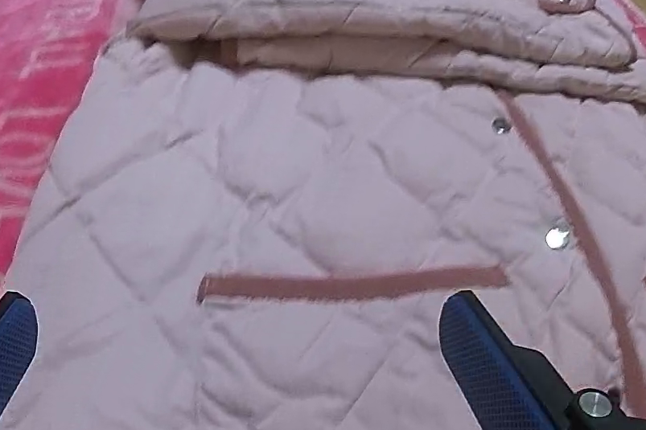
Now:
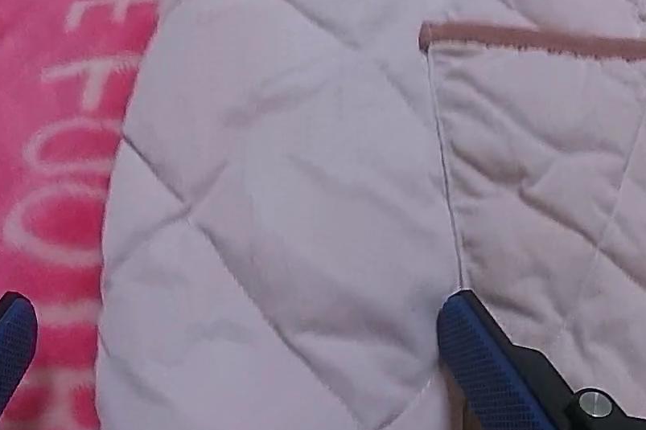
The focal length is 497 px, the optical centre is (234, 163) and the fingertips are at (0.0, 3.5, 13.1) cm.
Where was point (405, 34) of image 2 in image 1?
[186, 287]
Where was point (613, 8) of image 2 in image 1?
[400, 237]
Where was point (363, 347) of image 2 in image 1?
out of view
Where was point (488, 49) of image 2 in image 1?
[252, 302]
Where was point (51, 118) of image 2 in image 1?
out of view
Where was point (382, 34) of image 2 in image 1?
[166, 289]
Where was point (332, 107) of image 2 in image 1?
[114, 356]
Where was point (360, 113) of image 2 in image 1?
[132, 362]
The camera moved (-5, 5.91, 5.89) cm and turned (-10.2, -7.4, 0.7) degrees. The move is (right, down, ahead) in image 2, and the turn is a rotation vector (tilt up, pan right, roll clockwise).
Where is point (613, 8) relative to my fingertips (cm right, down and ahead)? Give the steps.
Same point in image 1: (400, 237)
Lens distortion: too large to triangulate
Depth ≈ 16.1 cm
Right of the camera ≈ 16.4 cm
Down from the camera ≈ -6.7 cm
From the fingertips = (right, down, depth) − fingertips = (16.4, -6.7, 16.1) − (0.0, 3.5, 13.1) = (16.4, -10.2, 3.0) cm
Would closing now pinch that exact spot? no
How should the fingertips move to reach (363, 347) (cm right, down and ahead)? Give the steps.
Same point in image 1: out of view, so can't triangulate
Depth ≈ 10.5 cm
Right of the camera ≈ 2.9 cm
Down from the camera ≈ 4.2 cm
From the fingertips = (right, down, depth) − fingertips = (2.9, 4.2, 10.5) − (0.0, 3.5, 13.1) = (2.9, 0.7, -2.6) cm
Would closing now pinch that exact spot? maybe
